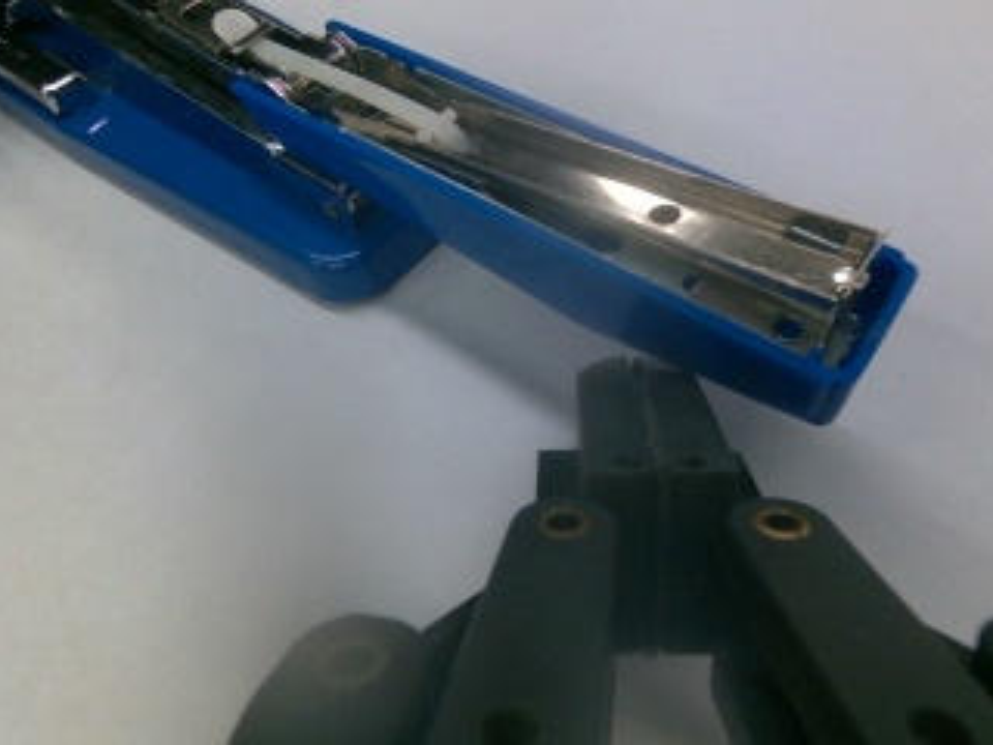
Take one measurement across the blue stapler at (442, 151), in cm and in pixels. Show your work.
Physical size ≈ 4.2 cm
Opposite edges: (391, 285), (471, 79)
Size in pixels = sqrt((471 - 391)^2 + (285 - 79)^2) = 221 px
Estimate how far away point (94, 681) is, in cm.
9.6
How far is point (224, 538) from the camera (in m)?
0.107
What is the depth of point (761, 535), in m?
0.065
